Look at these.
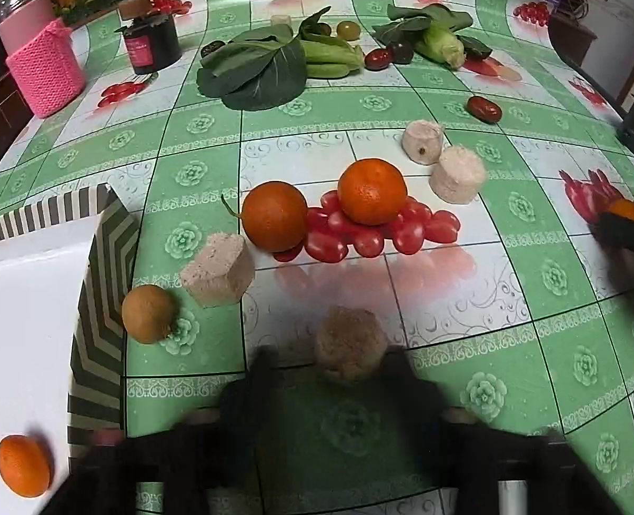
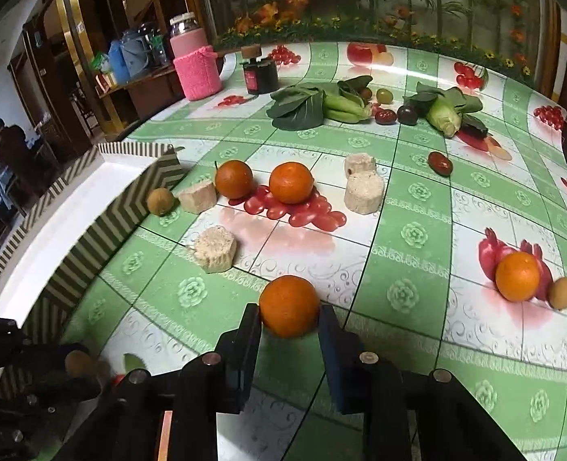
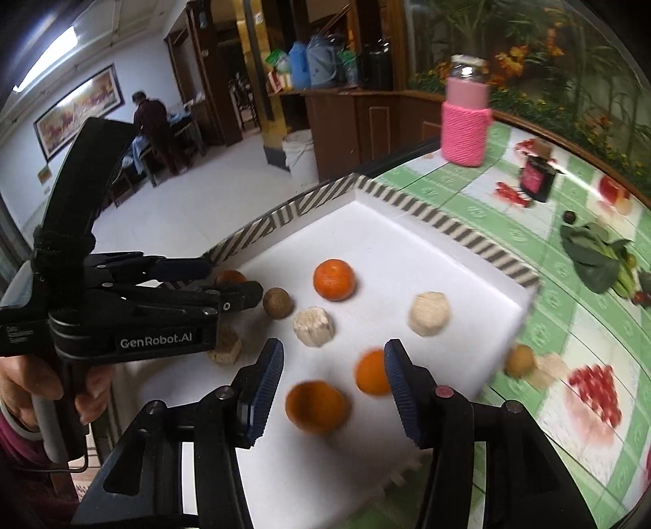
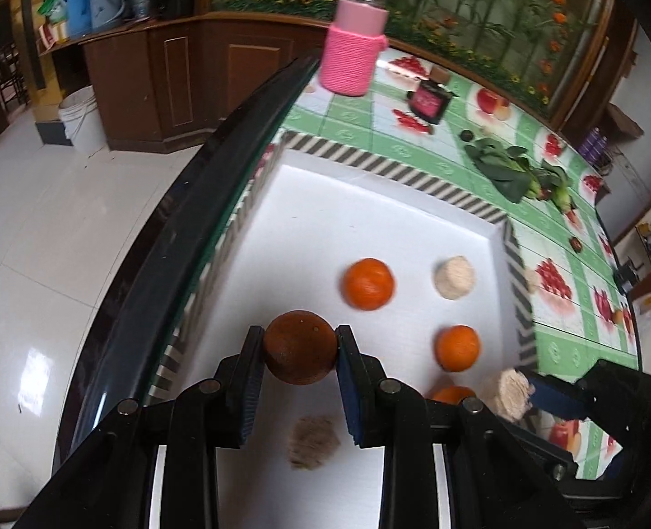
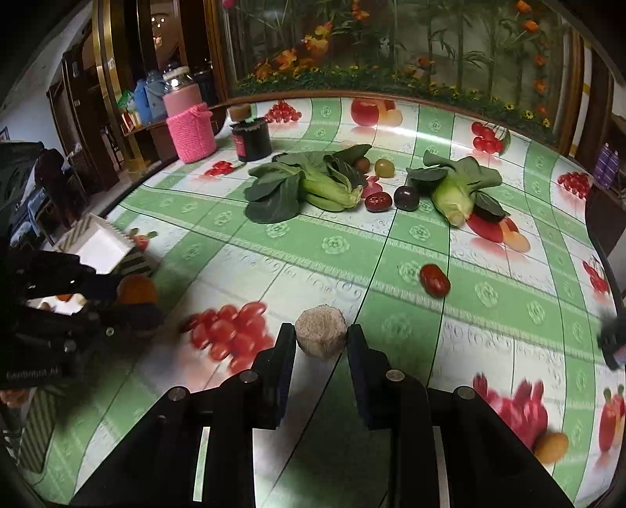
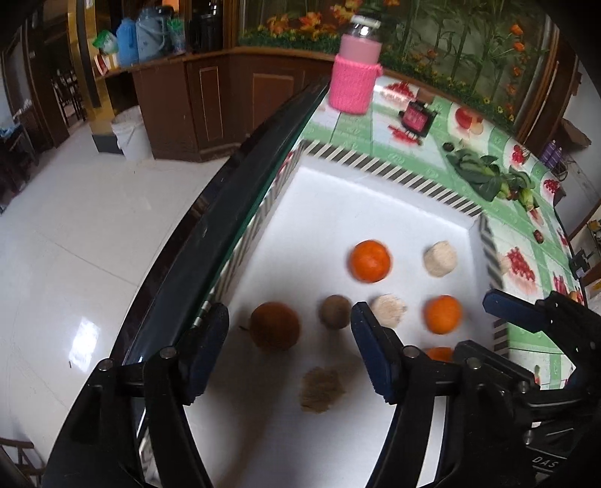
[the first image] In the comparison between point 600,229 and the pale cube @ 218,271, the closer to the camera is the pale cube @ 218,271.
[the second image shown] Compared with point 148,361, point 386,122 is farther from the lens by 5.5 inches.
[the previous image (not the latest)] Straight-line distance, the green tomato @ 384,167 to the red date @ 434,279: 6.8 inches.
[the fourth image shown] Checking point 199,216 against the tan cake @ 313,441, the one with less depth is the tan cake @ 313,441.
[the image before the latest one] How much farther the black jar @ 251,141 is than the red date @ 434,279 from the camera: 6.0 inches.
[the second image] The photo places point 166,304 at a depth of 5.8 inches.
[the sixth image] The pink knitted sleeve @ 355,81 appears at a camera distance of 11.6 inches.
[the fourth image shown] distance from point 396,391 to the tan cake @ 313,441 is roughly 2.6 inches
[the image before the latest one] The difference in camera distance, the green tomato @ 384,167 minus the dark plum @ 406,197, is 1.8 inches.
